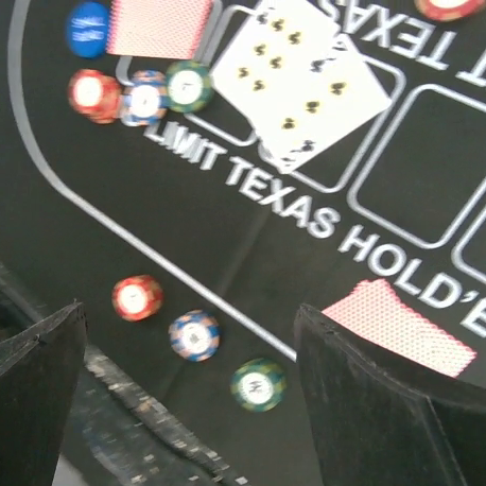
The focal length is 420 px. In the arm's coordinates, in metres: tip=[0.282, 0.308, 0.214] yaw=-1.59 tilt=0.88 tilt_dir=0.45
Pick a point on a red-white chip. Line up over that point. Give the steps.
Red-white chip: pixel (136, 296)
Spot straight below the gripper: (312, 260)
Error right in the picture: about -0.153 m
Error up in the picture: about -0.040 m
Picture right, in the arm's axes = (cos(yaw), sin(yaw)) = (cos(-1.59), sin(-1.59)) = (-0.019, -1.000)
Picture up, in the arm's axes = (-sin(yaw), cos(yaw)) = (1.000, -0.019)
Move = error right * picture right + error up * picture up = -0.153 * (-0.019, -1.000) + (-0.040) * (1.000, -0.019) = (-0.037, 0.154) m
Target = tip + move = (0.282, 0.308) + (-0.037, 0.154) = (0.245, 0.462) m
Length of the move = sqrt((-0.037)^2 + 0.154^2) = 0.158 m
Lined up to begin with (within 0.02 m)? 0.158 >= 0.02, so no
